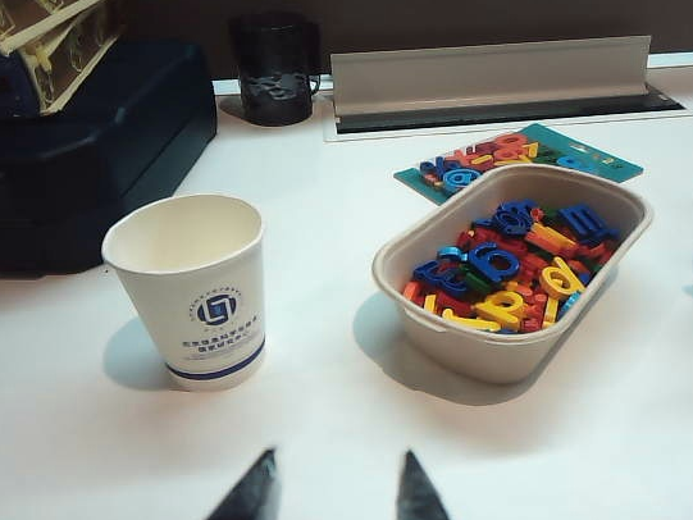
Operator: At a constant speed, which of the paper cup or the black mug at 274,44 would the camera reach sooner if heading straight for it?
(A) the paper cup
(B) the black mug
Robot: (A) the paper cup
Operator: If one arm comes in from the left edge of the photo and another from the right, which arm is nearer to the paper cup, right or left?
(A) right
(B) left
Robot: (B) left
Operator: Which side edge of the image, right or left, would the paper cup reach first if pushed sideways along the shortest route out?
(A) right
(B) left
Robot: (B) left
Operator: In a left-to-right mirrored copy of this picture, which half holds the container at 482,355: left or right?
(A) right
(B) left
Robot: (B) left
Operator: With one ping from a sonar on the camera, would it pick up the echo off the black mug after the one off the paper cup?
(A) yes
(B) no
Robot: (A) yes
